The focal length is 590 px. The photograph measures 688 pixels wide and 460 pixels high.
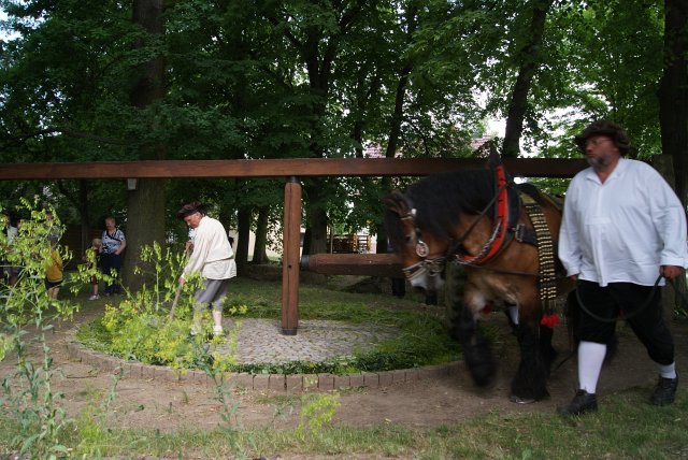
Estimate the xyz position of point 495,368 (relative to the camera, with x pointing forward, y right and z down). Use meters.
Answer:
(5.03, 1.28, 1.17)

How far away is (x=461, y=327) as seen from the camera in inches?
195

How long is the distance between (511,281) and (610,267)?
781mm

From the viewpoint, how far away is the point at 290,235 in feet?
25.4

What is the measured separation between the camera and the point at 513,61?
8.10 meters

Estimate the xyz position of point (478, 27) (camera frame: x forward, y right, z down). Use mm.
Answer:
(8180, 1858, -2791)

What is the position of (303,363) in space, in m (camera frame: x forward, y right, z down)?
(6.09, -0.41, 1.37)

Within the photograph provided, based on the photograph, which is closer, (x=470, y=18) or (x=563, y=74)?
(x=470, y=18)

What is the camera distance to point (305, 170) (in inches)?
301

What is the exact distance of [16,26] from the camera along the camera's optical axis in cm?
1282

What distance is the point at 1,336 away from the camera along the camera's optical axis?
3016 mm

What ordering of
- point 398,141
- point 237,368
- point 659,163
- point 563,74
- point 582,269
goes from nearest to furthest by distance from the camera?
point 582,269, point 237,368, point 659,163, point 563,74, point 398,141

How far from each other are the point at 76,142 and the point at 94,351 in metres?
8.84

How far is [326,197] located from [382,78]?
15.9 feet

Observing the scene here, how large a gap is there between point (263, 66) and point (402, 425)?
12.5 meters

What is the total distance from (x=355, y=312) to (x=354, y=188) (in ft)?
20.2

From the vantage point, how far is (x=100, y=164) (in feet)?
26.9

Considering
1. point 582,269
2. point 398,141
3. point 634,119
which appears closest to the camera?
point 582,269

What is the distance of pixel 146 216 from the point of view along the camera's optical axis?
476 inches

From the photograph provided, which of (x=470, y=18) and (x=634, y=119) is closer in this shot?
(x=470, y=18)

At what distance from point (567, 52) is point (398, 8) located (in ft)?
19.7

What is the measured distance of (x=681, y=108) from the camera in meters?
9.91
